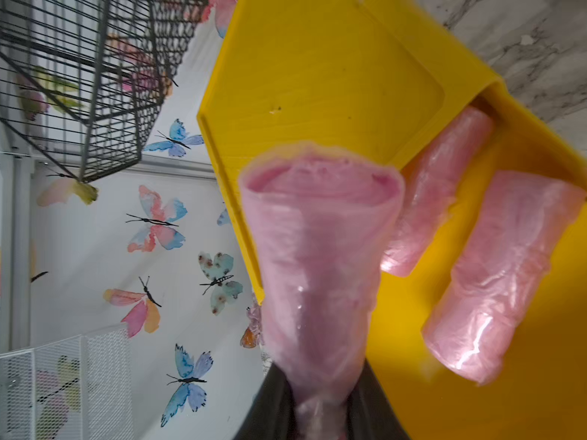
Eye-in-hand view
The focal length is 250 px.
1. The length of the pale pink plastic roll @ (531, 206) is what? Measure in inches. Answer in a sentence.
Taking its longest dimension, the pale pink plastic roll @ (531, 206) measures about 4.0 inches.
